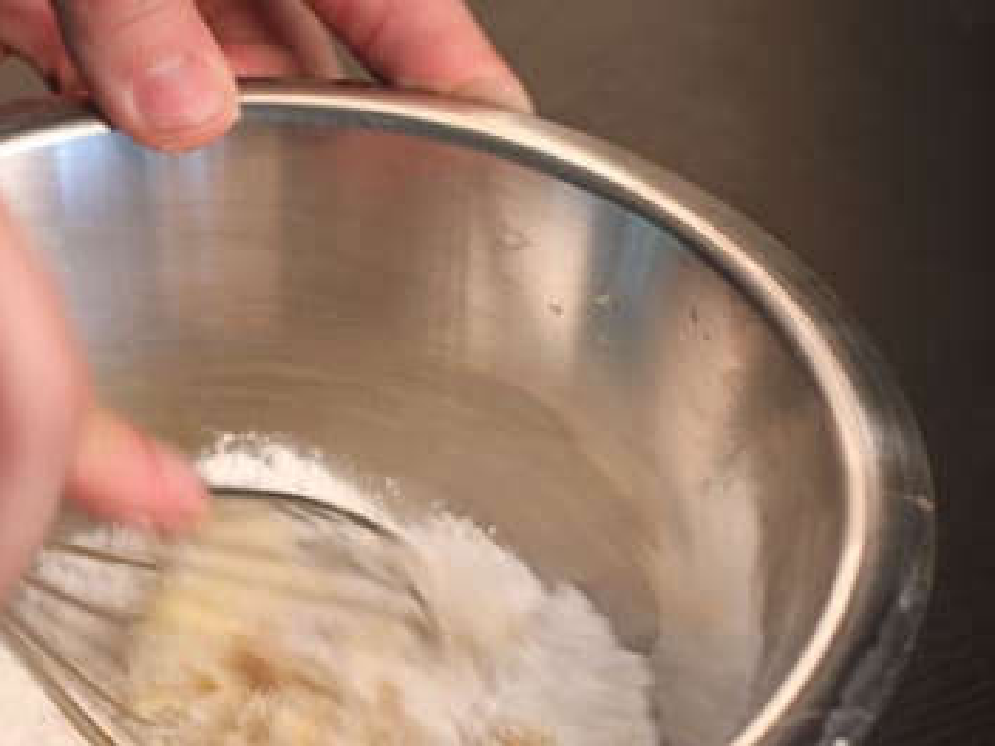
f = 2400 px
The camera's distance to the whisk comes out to 47.3 cm.
